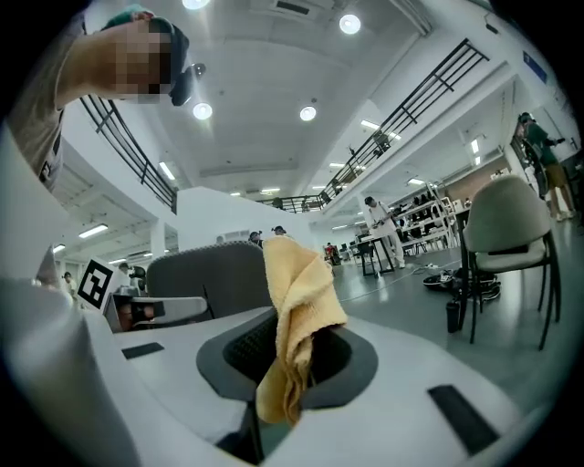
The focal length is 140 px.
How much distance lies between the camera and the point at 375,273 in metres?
2.56

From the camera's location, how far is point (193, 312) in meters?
0.17

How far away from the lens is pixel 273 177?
791.0 centimetres

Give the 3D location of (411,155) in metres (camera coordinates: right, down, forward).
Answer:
(2.986, -2.097, 2.512)

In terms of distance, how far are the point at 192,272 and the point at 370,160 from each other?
17.623 ft

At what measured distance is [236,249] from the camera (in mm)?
310

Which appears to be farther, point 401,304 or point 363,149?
point 363,149

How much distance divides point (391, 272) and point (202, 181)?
29.112ft

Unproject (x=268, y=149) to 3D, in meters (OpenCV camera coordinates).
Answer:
(-1.107, -4.188, 5.730)

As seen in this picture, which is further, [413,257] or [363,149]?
[363,149]

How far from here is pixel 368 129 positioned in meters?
4.97

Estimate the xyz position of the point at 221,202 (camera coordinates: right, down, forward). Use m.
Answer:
(-2.153, -1.083, 3.834)

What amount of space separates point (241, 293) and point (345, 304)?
1.86 meters

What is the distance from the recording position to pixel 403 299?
1219mm

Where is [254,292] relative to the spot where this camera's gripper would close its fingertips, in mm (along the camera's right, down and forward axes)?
(-85, 77, 208)

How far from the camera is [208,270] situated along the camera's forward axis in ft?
0.94

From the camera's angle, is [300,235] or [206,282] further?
[300,235]

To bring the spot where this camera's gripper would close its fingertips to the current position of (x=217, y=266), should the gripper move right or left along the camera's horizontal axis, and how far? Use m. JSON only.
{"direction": "left", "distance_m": 0.166}

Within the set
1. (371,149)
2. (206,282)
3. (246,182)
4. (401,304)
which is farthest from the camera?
(246,182)

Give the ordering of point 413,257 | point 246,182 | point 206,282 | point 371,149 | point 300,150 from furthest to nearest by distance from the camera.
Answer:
point 246,182
point 300,150
point 371,149
point 413,257
point 206,282

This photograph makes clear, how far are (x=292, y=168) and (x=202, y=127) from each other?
16.537 feet

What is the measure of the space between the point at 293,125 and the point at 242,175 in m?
3.82

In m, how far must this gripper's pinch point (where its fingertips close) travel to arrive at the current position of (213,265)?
0.25

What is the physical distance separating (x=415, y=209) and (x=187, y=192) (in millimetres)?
6652

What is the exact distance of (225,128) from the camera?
13.325 feet

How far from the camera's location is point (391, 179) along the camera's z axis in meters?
3.74

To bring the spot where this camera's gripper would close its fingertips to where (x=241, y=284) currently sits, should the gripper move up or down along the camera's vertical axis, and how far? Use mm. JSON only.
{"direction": "down", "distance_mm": 55}
